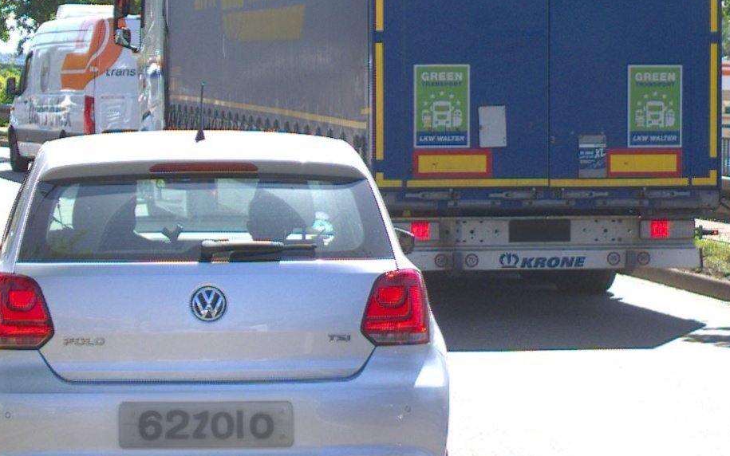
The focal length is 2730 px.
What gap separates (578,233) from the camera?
64.1 feet

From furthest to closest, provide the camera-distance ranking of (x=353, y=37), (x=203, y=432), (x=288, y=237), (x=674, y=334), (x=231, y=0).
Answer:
(x=231, y=0), (x=353, y=37), (x=674, y=334), (x=288, y=237), (x=203, y=432)

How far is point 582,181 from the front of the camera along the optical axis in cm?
1927

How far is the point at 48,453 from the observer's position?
8660mm

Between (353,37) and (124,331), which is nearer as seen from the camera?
(124,331)

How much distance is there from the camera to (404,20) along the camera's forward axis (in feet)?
62.3

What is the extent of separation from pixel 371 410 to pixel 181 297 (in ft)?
2.31

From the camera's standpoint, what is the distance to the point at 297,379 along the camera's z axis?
28.7ft

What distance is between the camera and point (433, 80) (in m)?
19.1

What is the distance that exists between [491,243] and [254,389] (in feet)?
35.5

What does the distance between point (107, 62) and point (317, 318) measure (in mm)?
33864

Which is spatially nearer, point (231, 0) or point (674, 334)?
point (674, 334)

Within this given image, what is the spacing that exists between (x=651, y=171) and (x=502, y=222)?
4697mm

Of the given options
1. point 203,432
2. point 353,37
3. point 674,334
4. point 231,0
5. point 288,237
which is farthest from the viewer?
point 231,0

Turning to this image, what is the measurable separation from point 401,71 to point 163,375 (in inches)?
413

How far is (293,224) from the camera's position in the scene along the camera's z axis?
9182mm

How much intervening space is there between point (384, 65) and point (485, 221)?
153 inches

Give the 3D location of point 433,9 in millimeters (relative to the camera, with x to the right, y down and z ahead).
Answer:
(481, -1519, 19069)

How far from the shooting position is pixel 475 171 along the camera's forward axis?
62.8 ft

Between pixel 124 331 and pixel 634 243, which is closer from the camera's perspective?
pixel 124 331

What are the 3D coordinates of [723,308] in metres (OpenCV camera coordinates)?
(2.71, 0.60, 20.78)

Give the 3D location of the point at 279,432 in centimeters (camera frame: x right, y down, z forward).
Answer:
(-27, 65, 870)

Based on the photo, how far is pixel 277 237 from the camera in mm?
8849
